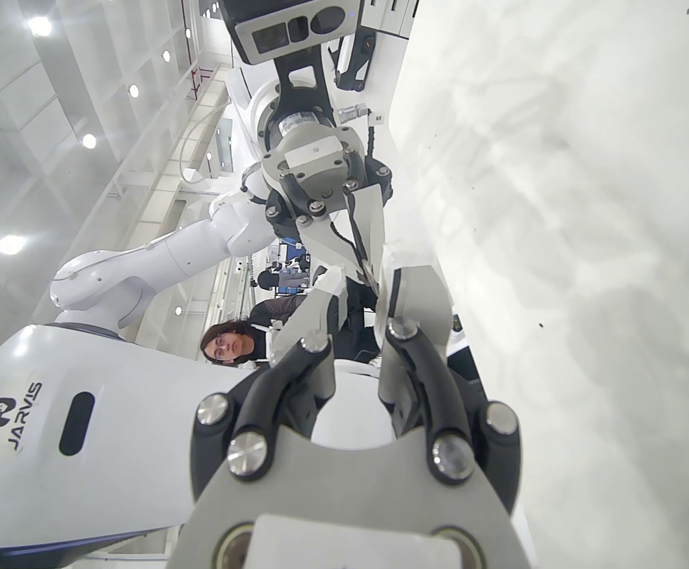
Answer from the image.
Query: How far into the scene is point 77,117, counting from the camera (millimetres)?
Result: 3114 millimeters
Query: What distance separates point 453,268 from the camera (millimetres)?
Result: 303 millimeters
Query: What's the distance to point 184,39 from the camera position (millimetres)?
Result: 4735 millimeters
Query: Please compute the straight-line distance between point 184,39 and point 77,117. (in millimetres)
Result: 3103 millimeters
Query: Of point 48,145 and point 160,458, which has the smaller depth?
Result: point 160,458
